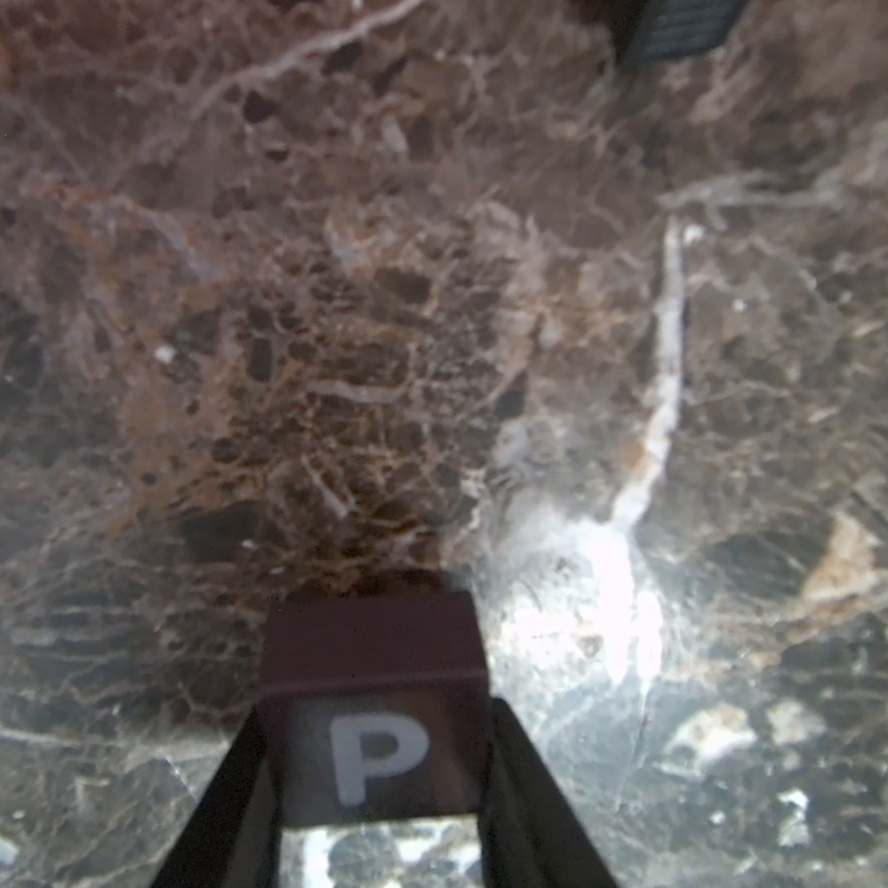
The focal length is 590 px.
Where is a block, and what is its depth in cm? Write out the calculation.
Pixel: (373, 708)
Opposite edges: (259, 717), (489, 700)
Size in the image = sqrt((489 - 259)^2 + (717 - 700)^2) = 231 px
True size ≈ 3.1 cm
Distance from the camera = focal length * true size / size in the image = 590 * 3.1 / 231 = 7.9 cm
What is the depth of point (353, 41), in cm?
7.4
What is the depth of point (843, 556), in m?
0.095
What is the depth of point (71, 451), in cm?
8.4
